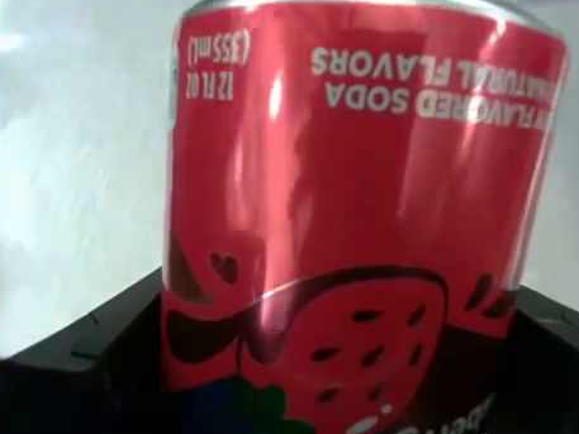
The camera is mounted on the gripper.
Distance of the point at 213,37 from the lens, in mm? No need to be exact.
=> 62 mm
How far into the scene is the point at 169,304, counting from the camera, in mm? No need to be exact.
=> 73 mm
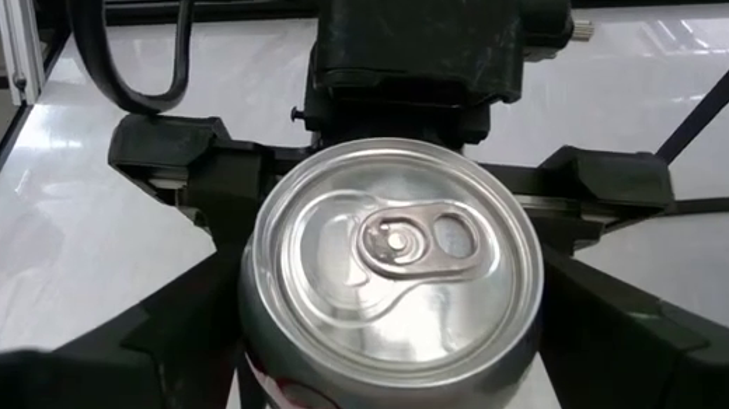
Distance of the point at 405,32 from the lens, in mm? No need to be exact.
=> 109 mm
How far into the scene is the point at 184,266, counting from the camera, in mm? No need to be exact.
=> 291 mm
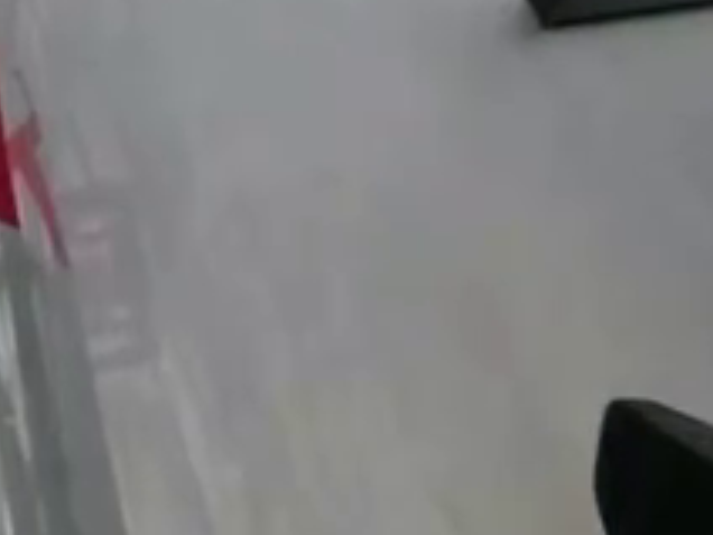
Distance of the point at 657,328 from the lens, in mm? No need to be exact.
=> 233 mm
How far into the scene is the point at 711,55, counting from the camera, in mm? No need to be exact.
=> 287 mm
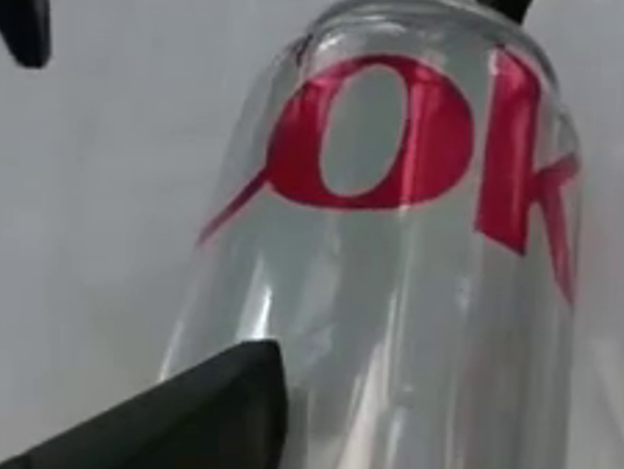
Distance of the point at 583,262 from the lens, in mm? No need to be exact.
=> 196 mm
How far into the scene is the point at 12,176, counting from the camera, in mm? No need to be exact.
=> 227 mm
